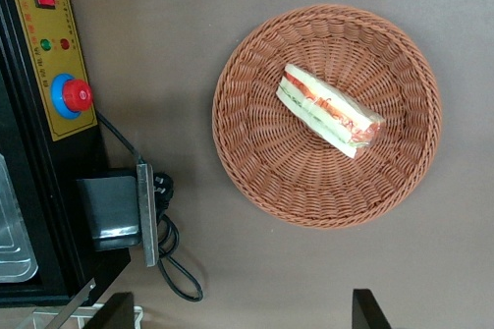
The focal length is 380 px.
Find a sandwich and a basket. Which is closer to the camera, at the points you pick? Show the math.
Sandwich: at (329, 111), depth: about 43.7 cm
Basket: at (265, 161), depth: about 55.4 cm
Comparison: 43.7 < 55.4
Closer to the camera: sandwich
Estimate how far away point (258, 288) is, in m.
0.63
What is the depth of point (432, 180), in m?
0.56
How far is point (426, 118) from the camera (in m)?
0.49
